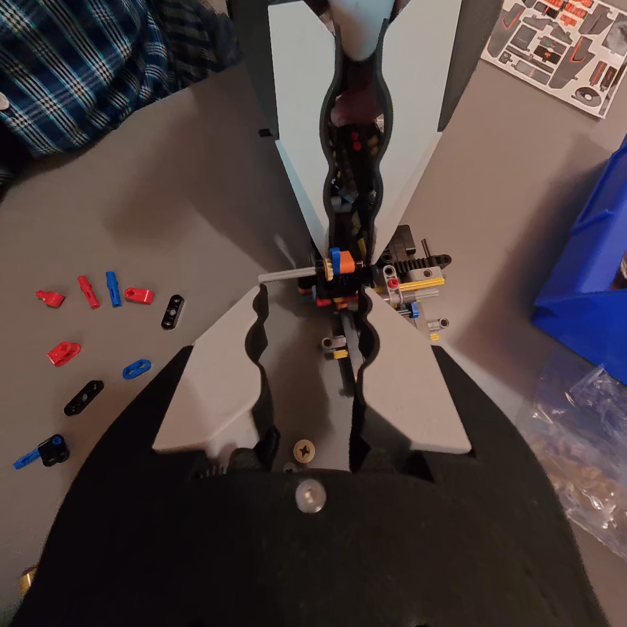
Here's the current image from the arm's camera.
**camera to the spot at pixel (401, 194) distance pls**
The spot at pixel (401, 194) is at a depth of 12.0 cm.

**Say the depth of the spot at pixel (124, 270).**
The camera sees the spot at pixel (124, 270) at a depth of 17.9 cm.

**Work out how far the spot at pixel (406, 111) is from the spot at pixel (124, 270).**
The spot at pixel (406, 111) and the spot at pixel (124, 270) are 18.9 cm apart.

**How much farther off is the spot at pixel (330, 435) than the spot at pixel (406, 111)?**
Behind the spot at pixel (406, 111), at a greater camera distance, sits the spot at pixel (330, 435), by 5.8 cm.

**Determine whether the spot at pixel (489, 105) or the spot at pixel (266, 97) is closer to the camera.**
Of the spot at pixel (489, 105) and the spot at pixel (266, 97), the one in front from the camera's view is the spot at pixel (266, 97).

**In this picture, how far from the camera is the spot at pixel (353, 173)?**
The estimated depth of the spot at pixel (353, 173) from the camera is 17.0 cm.

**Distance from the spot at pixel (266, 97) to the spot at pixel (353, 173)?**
The 3D distance between the spot at pixel (353, 173) and the spot at pixel (266, 97) comes to 7.6 cm.

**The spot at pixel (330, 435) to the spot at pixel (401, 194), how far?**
The distance of the spot at pixel (330, 435) from the spot at pixel (401, 194) is about 14.0 cm.

